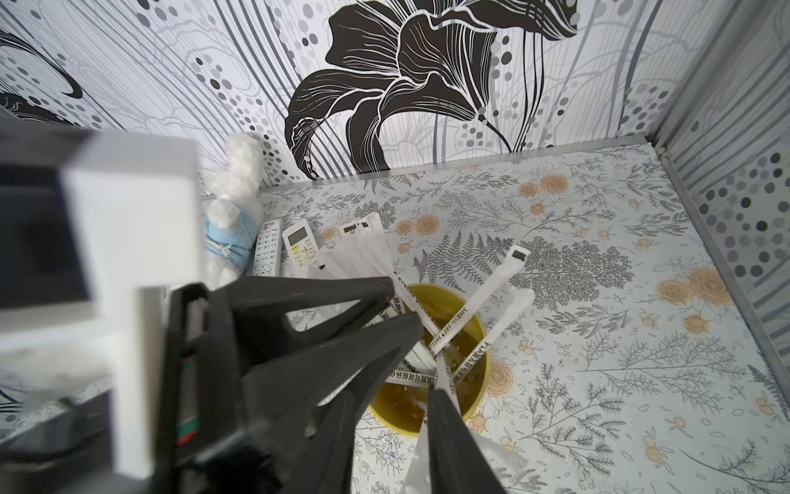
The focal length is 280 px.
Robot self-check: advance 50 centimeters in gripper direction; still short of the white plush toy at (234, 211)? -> Nope.
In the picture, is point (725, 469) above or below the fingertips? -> Point (725, 469) appears below the fingertips in the picture.
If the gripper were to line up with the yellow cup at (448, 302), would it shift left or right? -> Right, judging by the image.
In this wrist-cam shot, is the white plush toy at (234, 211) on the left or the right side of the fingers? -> My answer: left.
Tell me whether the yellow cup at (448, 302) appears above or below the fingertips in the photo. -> The yellow cup at (448, 302) appears above the fingertips in the photo.
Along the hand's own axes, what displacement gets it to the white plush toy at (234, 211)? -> Shift 25.3 centimeters to the left, 6.2 centimeters down and 35.3 centimeters forward.
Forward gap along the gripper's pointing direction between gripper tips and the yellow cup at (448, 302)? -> Approximately 14.8 centimeters.
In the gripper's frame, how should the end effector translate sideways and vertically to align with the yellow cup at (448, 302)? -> The alignment correction needed for the yellow cup at (448, 302) in the gripper frame is 5.2 centimeters to the right and 7.1 centimeters down.
